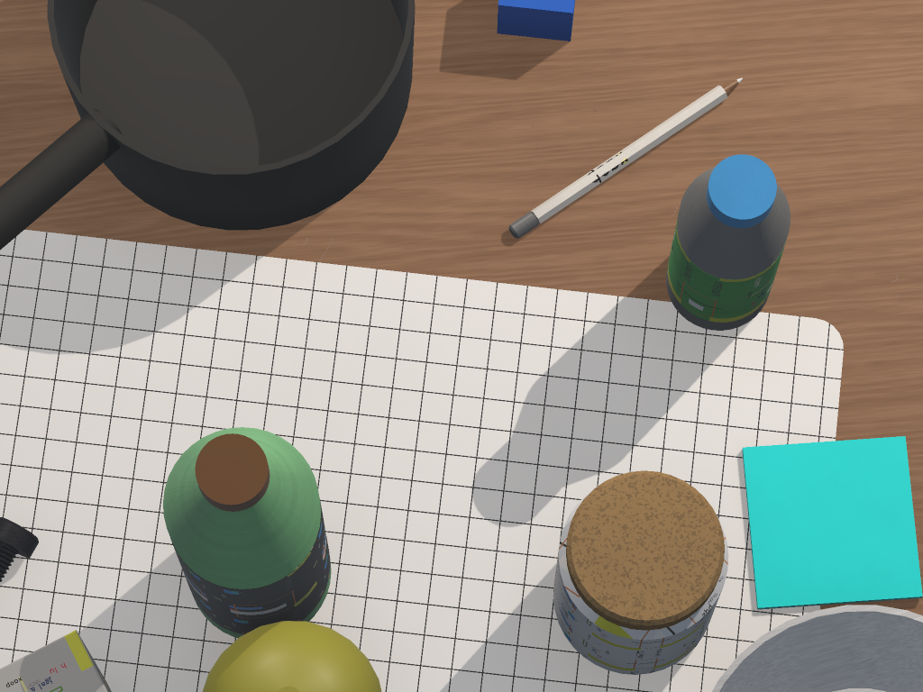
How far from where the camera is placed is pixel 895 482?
5.376 feet

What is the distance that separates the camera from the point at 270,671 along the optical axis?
5.063 ft

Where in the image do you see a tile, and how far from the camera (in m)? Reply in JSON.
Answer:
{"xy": [831, 523], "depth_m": 1.633}

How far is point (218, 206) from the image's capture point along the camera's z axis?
1.638m

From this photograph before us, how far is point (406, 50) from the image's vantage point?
160.0 centimetres

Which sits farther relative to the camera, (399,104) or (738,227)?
(399,104)

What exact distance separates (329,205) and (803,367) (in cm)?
24.0

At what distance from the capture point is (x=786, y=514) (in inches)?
64.35

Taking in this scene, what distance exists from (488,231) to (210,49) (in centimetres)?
16.4

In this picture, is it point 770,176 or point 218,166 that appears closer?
point 770,176

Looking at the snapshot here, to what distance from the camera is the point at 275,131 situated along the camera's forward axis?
168.6 cm

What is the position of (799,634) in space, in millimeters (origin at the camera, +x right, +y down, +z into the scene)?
(155, 133, 1602)

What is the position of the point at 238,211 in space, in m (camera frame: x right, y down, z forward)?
(-0.105, -0.064, 1.645)

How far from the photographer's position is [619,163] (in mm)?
1678

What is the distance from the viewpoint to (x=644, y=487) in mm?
1523

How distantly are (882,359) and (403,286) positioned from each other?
0.232 metres

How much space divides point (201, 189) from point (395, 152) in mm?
117

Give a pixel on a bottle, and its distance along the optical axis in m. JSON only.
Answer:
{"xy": [248, 530], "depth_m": 1.456}

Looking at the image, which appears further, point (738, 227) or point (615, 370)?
point (615, 370)
